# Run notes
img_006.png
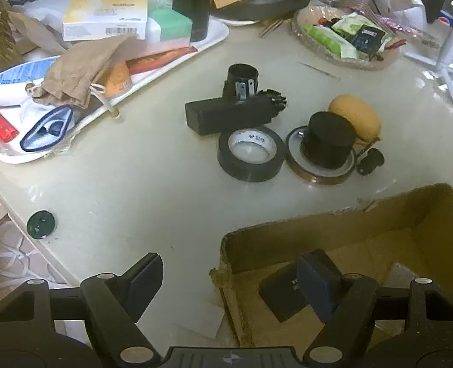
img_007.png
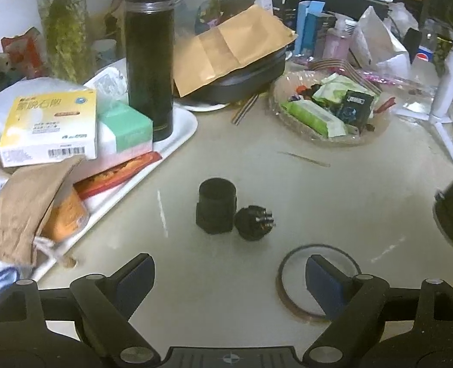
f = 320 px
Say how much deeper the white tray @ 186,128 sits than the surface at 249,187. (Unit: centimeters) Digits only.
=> 6.7
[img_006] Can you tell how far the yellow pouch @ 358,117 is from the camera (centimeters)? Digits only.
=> 34.7
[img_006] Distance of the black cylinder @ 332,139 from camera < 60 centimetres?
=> yes
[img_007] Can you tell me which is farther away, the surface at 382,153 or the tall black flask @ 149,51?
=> surface at 382,153
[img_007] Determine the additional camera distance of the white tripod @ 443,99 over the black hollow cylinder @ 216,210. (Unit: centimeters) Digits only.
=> 17.9
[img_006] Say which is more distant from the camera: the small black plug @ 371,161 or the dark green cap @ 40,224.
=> small black plug
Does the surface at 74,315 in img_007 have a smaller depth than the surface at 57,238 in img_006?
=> yes
